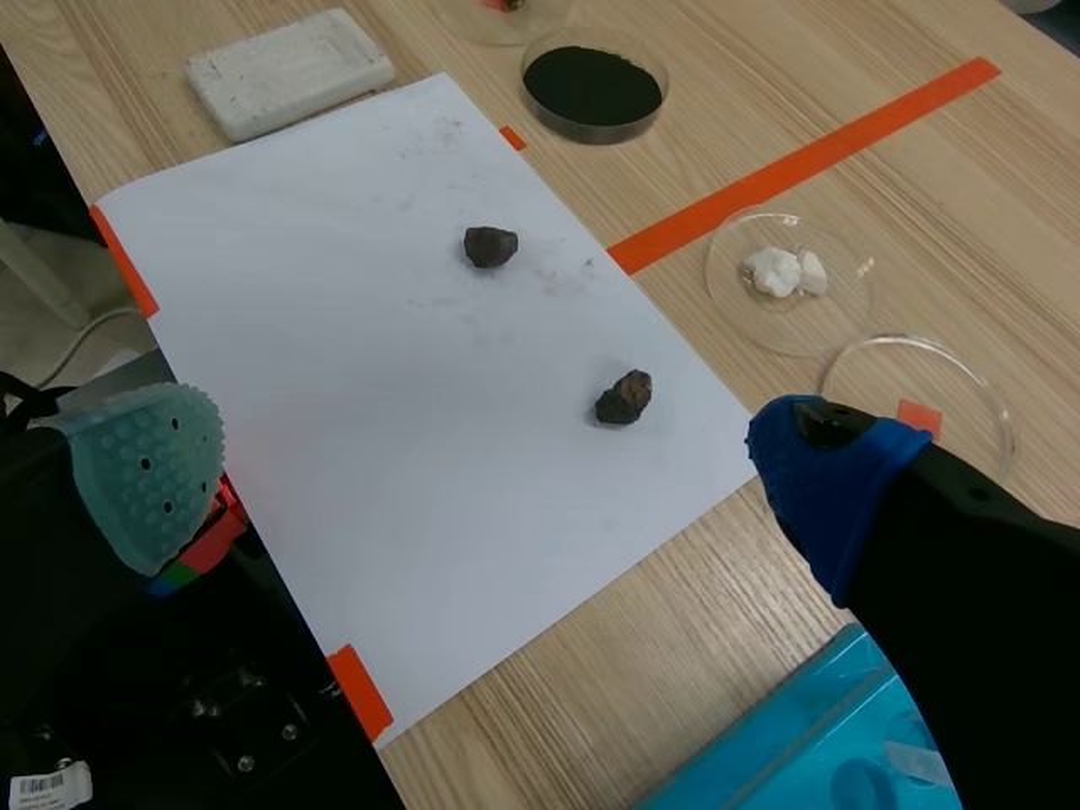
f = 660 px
From the gripper camera's point of view, where exactly is the small dark stone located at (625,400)? Please answer with x, y, z in inches using the axes x right, y up, z backward.
1.3, 0.0, -11.4
